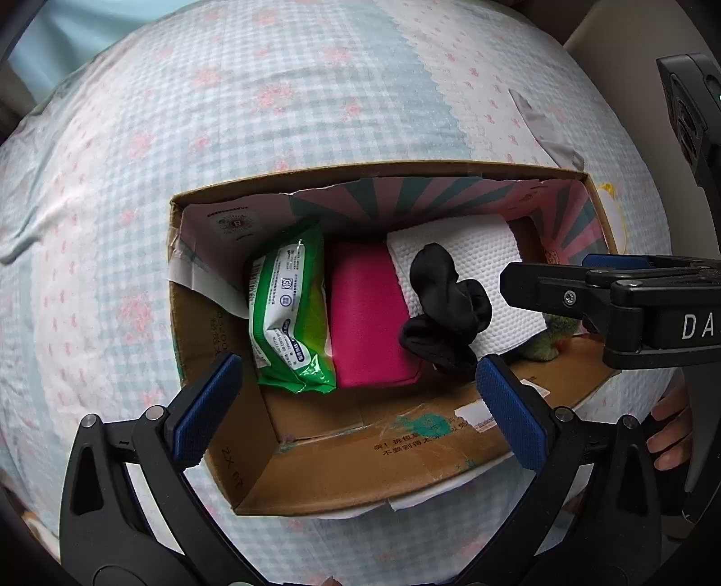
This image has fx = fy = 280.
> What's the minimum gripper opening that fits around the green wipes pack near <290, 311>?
About 0.050 meters
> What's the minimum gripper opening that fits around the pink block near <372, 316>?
About 0.053 meters
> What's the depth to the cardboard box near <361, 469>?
About 0.130 meters
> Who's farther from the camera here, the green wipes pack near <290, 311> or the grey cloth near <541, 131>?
The grey cloth
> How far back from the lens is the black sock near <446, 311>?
About 0.153 meters
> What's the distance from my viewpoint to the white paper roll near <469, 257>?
About 0.185 meters
